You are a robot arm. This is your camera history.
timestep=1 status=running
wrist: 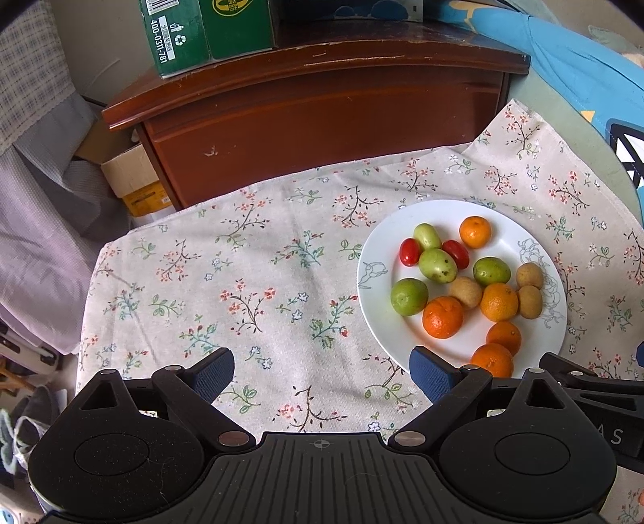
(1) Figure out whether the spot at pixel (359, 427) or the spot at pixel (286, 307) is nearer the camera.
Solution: The spot at pixel (359, 427)
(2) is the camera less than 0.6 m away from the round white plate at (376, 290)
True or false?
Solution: True
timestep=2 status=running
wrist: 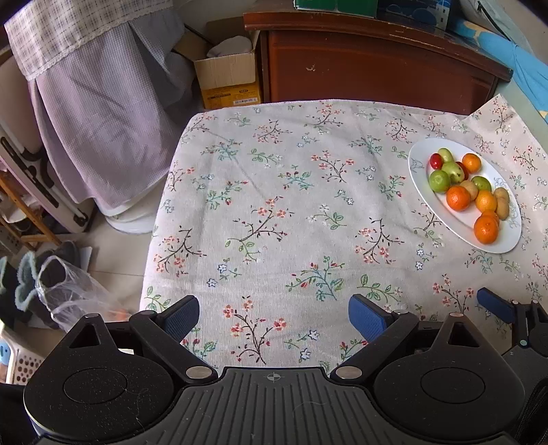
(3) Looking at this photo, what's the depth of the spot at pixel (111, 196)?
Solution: Around 0.488 m
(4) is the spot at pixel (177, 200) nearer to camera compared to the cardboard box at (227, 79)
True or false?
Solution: True
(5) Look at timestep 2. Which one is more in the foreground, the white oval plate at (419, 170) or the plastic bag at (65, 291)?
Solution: The white oval plate
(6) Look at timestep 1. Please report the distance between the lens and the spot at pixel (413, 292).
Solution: Around 0.217 m
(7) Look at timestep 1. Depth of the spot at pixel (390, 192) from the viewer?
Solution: Around 0.313 m
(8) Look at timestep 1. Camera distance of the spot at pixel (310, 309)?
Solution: Around 0.253 m
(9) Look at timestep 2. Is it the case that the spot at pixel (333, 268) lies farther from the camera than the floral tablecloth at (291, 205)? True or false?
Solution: False
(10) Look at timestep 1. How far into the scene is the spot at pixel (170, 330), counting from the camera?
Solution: Around 0.255 m
